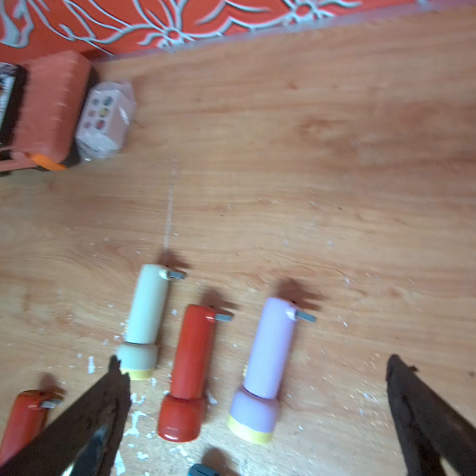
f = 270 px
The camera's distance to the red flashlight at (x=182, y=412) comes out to 0.276 m.
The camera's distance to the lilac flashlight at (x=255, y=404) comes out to 0.257 m.
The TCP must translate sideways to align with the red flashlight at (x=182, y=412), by 0.077 m to the left.
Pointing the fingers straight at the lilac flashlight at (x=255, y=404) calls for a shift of 0.002 m to the left and 0.167 m down.
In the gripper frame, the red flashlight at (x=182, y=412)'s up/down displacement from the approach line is 0.193 m down.
